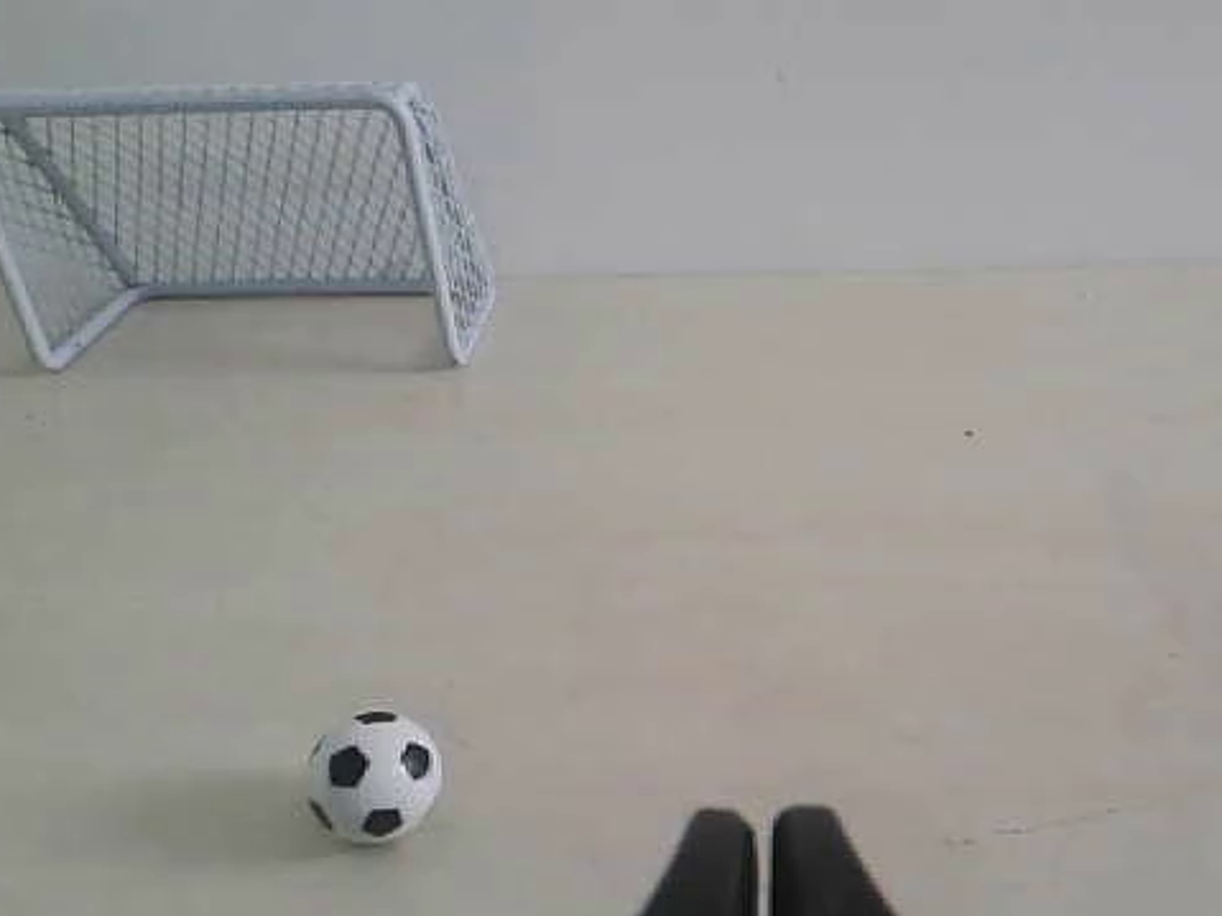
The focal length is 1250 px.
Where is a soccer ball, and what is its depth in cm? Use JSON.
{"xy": [376, 766], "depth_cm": 33.7}
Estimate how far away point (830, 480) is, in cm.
50.3
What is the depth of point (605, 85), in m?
0.616
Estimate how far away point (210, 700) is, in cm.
40.8
